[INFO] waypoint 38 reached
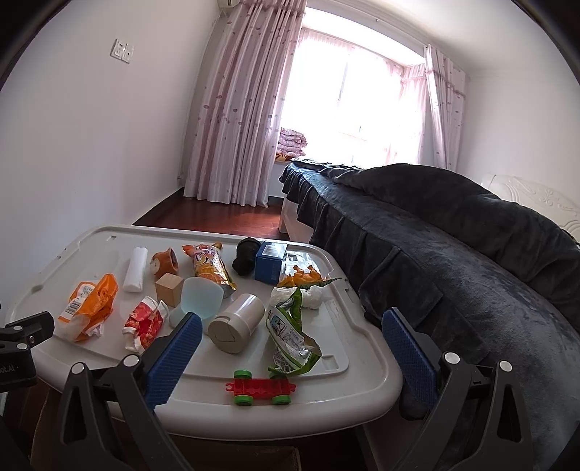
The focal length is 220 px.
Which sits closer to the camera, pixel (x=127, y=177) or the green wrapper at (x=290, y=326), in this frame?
green wrapper at (x=290, y=326)

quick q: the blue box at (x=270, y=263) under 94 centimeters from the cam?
Yes.

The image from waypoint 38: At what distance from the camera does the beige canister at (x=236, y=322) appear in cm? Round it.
24

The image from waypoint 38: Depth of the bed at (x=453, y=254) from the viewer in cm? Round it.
30

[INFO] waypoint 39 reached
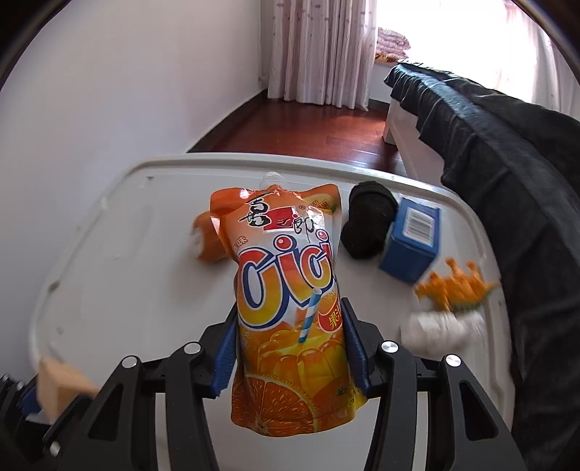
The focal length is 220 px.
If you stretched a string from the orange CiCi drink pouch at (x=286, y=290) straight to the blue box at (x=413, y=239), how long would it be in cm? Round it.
14

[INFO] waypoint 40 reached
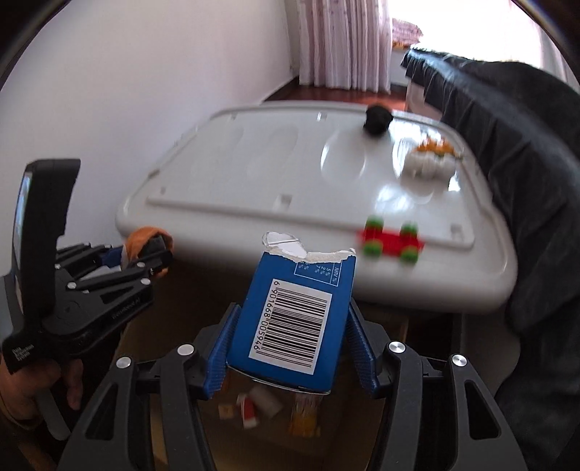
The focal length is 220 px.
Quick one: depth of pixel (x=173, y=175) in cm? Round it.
35

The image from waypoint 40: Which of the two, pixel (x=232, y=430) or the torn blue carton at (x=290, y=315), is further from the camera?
pixel (x=232, y=430)

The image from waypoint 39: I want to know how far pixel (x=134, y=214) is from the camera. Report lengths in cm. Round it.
26

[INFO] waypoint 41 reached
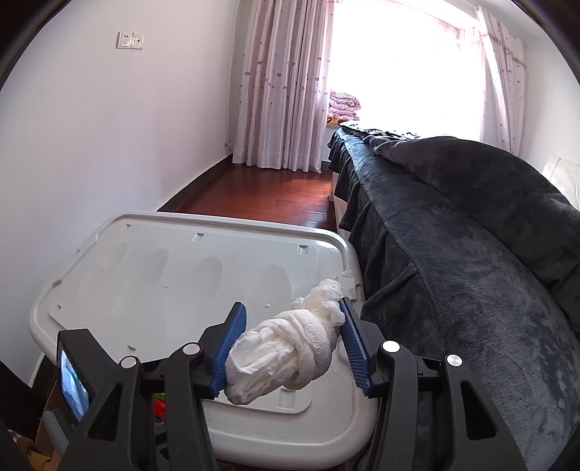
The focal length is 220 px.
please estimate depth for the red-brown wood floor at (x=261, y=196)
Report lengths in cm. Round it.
147

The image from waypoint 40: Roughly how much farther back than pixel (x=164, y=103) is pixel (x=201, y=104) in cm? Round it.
18

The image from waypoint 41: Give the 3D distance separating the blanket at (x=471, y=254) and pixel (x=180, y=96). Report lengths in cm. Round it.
144

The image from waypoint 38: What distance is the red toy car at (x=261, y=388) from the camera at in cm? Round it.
20

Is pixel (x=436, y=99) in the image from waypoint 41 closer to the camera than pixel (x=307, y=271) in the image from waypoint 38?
No.

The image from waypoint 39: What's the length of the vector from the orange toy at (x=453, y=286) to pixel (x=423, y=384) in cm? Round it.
15

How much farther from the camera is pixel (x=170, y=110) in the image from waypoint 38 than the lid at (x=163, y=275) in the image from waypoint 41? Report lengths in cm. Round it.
82

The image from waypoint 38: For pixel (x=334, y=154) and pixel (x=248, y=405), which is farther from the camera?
pixel (x=334, y=154)

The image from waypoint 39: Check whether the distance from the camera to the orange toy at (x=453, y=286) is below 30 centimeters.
Yes.

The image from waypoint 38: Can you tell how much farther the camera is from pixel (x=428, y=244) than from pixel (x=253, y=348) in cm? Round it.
7

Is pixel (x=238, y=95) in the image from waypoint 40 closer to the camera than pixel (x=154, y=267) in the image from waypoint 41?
No.

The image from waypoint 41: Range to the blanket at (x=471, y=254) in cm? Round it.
22

